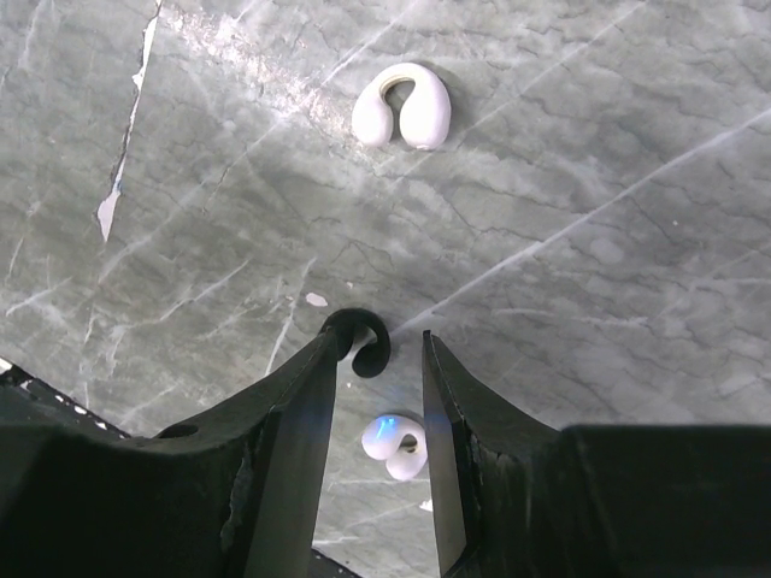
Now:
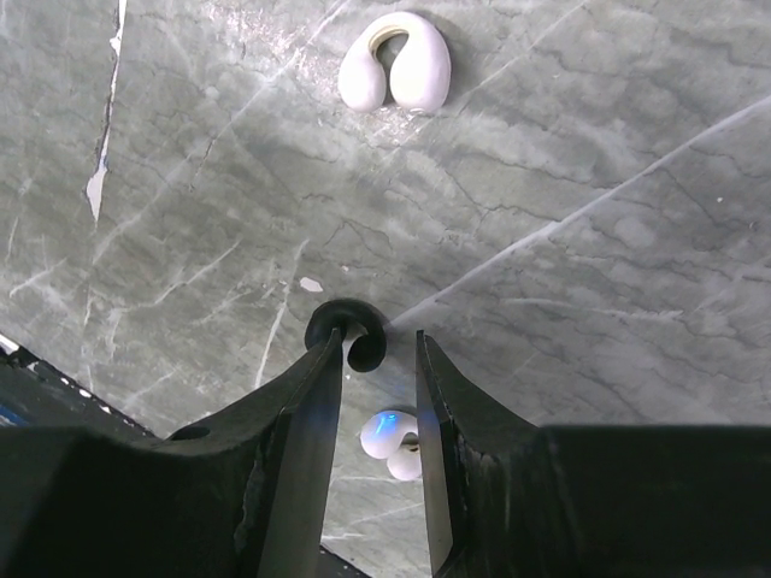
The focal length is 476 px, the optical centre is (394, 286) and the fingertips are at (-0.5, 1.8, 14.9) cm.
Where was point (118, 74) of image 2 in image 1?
[138, 106]
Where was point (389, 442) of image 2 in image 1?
[389, 444]
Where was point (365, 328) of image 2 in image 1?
[374, 334]
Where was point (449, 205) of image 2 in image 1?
[447, 227]
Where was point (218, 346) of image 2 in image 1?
[222, 359]
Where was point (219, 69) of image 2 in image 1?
[238, 105]
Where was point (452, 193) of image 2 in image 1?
[449, 217]
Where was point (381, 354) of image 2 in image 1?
[384, 360]
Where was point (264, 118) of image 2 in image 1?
[278, 149]
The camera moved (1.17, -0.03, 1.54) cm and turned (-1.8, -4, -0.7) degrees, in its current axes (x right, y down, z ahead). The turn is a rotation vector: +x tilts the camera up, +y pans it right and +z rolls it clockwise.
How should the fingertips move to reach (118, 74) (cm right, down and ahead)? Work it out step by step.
Same point in image 1: (138, 106)
Lens distortion: small
With the camera's turn undone = (138, 106) rotated by (1.8, 4, 0.7) degrees = (179, 92)
Shift in x = 179 - 118 = 61 px
Pixels from centre = 179 - 394 = -215 px
Depth = (focal length × move right - pixels from centre × move ahead) / shift = (476 × 1.17 - (-215) × 1.54) / 61 = (556.92 - (-331.1)) / 61 = 888.02 / 61 = 14.6 cm
Right of the camera ≈ -8.6 cm
Down from the camera ≈ -6.6 cm
From the fingertips = (right, down, depth) - fingertips = (-8.6, -6.6, 14.6) - (-0.5, 1.8, 14.9) = (-8.1, -8.4, -0.3) cm
Would closing now pinch that exact spot? no
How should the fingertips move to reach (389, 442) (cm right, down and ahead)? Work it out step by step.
Same point in image 1: (389, 444)
Lens distortion: small
With the camera's turn undone = (389, 444) rotated by (1.8, 4, 0.7) degrees = (420, 428)
Shift in x = 420 - 389 = 31 px
Pixels from centre = 420 - 394 = 26 px
Depth = (focal length × move right - pixels from centre × move ahead) / shift = (476 × 1.17 - 26 × 1.54) / 31 = (556.92 - 40.04) / 31 = 516.88 / 31 = 16.7 cm
Right of the camera = (x - centre x) × depth / focal length = (389 - 394) × 16.7 / 476 = -0.2 cm
Down from the camera = (y - centre y) × depth / focal length = (442 - 286) × 16.7 / 476 = 5.5 cm
From the fingertips = (right, down, depth) - fingertips = (-0.2, 5.5, 16.7) - (-0.5, 1.8, 14.9) = (0.3, 3.7, 1.8) cm
Would closing now pinch that exact spot? no
